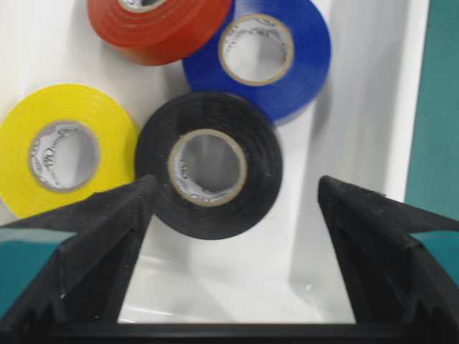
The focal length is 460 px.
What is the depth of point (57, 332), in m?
0.10
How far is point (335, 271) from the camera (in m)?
0.23
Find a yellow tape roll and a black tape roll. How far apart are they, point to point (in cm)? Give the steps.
Yellow tape roll: pixel (66, 109), depth ~ 22.8 cm
Black tape roll: pixel (216, 214), depth ~ 21.2 cm
Offset in the image plane ~ 9.1 cm
Depth offset = 22.8 - 21.2 = 1.6 cm
Straight-line distance = sqrt(offset in the image plane**2 + depth offset**2) = sqrt(9.1**2 + 1.6**2) = 9.2 cm
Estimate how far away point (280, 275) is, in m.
0.23
